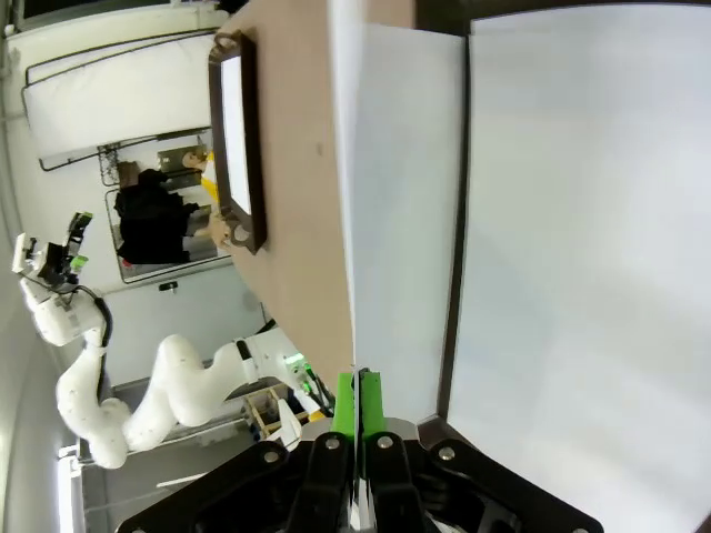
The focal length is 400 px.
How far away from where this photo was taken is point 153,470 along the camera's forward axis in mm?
3261

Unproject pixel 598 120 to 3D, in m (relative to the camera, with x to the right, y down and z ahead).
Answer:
(0.115, -0.076, 0.158)

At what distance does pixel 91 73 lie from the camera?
9.360 feet

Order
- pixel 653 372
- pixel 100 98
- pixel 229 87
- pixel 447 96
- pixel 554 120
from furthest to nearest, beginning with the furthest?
pixel 100 98, pixel 229 87, pixel 447 96, pixel 554 120, pixel 653 372

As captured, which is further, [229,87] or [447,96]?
[229,87]

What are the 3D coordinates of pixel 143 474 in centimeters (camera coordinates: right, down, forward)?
(-209.5, 190.6, 318.6)

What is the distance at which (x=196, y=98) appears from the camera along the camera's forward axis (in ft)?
11.30

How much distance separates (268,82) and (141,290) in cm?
443.3

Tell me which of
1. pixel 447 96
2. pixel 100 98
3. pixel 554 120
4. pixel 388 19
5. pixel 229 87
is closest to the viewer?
pixel 554 120

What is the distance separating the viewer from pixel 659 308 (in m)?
0.15

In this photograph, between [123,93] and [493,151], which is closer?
[493,151]

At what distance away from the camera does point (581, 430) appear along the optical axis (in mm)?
205

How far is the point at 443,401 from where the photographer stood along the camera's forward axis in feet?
1.07

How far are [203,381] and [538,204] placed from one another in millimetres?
860

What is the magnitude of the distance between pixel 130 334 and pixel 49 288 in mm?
4243

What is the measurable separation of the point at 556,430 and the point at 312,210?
1.215 feet

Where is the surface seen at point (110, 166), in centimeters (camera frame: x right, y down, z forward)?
(-259.8, -117.8, 352.1)

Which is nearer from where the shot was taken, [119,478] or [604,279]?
[604,279]

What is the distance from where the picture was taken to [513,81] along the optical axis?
19.4 cm

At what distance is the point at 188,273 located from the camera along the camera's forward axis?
4438 mm

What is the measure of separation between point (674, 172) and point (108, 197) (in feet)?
15.00

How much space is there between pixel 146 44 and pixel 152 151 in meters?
1.15

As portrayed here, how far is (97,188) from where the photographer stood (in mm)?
3550
